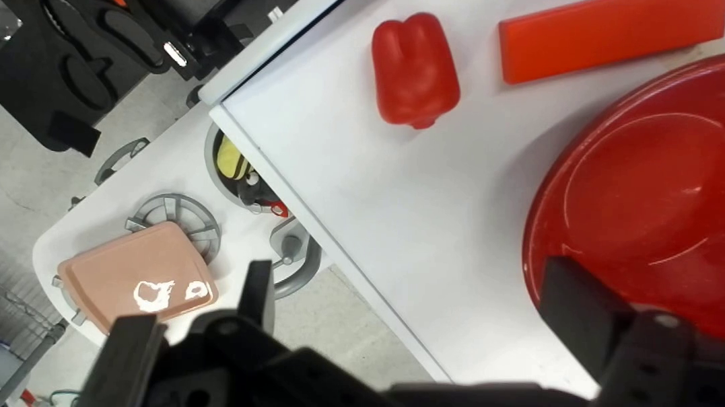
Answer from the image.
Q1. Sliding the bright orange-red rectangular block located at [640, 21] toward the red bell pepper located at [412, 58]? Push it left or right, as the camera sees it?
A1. left

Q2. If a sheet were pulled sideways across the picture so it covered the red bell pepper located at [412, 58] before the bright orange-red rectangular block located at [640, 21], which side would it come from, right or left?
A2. left

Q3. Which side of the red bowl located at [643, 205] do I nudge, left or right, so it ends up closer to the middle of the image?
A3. right

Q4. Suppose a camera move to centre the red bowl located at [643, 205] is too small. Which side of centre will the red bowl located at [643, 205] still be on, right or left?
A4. right

